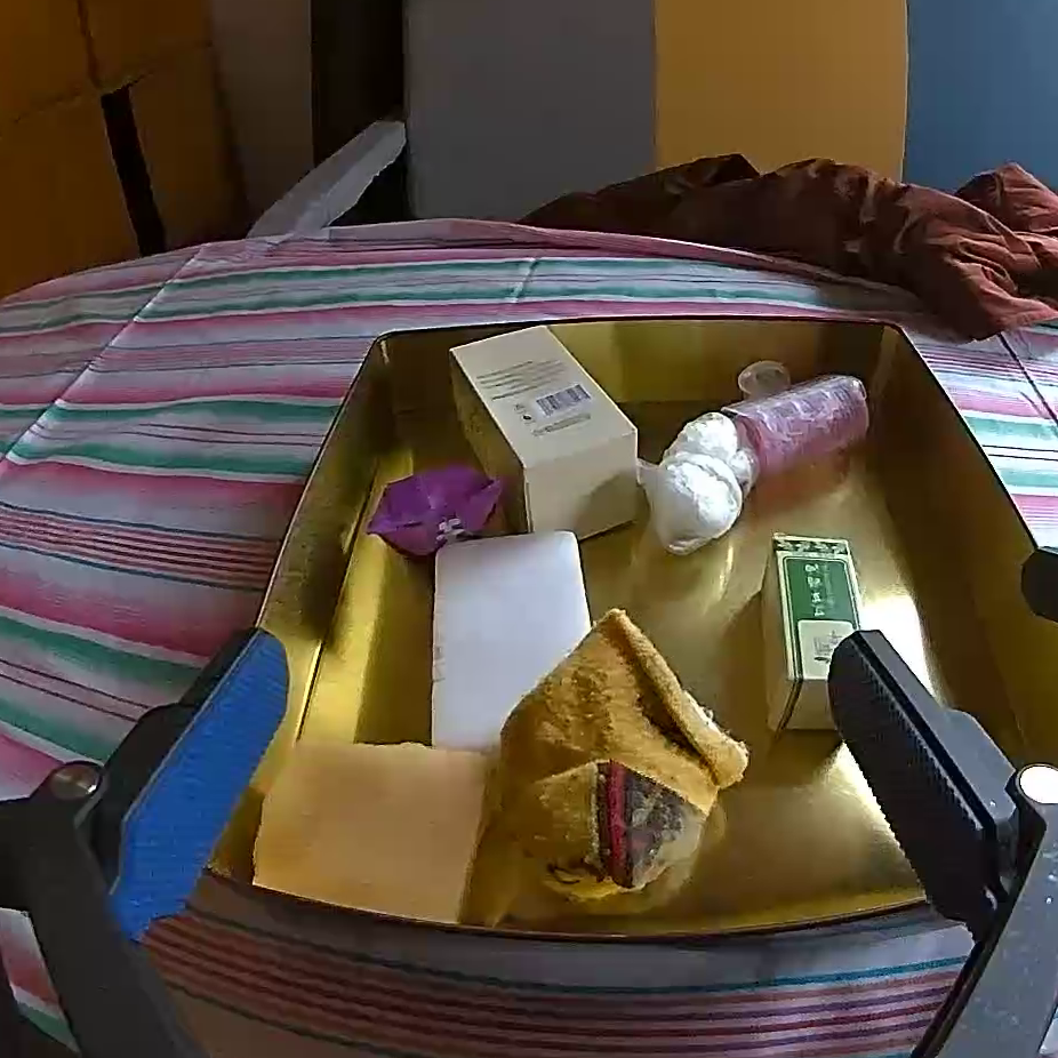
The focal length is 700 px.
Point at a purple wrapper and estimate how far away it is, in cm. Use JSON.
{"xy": [435, 507], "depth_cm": 27.1}
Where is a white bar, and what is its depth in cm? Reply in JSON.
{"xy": [510, 634], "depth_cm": 24.3}
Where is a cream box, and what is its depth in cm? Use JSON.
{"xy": [544, 426], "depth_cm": 28.8}
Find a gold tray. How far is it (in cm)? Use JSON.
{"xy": [959, 433], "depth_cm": 27.4}
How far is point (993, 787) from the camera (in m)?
0.065
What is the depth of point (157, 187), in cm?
104.3
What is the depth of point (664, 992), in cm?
15.8
